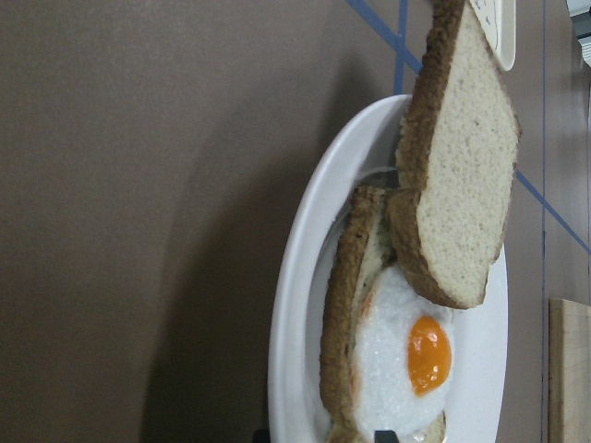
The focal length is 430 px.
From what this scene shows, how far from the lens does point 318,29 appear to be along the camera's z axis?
7.87 inches

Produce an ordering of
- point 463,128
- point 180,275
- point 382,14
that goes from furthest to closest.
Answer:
point 382,14 → point 463,128 → point 180,275

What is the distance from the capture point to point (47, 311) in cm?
10.9

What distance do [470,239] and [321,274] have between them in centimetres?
8.3

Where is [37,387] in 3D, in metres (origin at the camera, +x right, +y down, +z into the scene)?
(-0.065, 0.041, 0.107)

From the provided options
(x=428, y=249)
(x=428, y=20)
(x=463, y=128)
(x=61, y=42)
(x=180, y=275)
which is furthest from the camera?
(x=428, y=20)

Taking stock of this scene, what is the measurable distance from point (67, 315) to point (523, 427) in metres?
0.49

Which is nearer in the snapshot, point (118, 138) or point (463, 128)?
point (118, 138)

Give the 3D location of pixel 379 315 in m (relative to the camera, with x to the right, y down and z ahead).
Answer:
(0.035, 0.038, 0.180)

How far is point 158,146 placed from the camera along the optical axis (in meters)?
0.14

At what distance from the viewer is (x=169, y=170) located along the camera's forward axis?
0.451ft

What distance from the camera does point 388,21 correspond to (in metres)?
0.25

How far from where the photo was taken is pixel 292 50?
18.6cm

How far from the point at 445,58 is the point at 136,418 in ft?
0.60

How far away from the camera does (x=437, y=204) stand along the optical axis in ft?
0.60

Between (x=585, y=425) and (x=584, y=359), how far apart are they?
9.8cm

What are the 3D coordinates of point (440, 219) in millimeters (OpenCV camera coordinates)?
(63, -2, 186)

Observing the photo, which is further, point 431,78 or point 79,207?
point 431,78

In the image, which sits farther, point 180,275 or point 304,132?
point 304,132

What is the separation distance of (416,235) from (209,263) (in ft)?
0.26

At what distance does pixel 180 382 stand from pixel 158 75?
9.8cm

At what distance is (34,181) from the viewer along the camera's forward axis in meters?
0.11

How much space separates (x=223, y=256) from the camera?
15.2cm
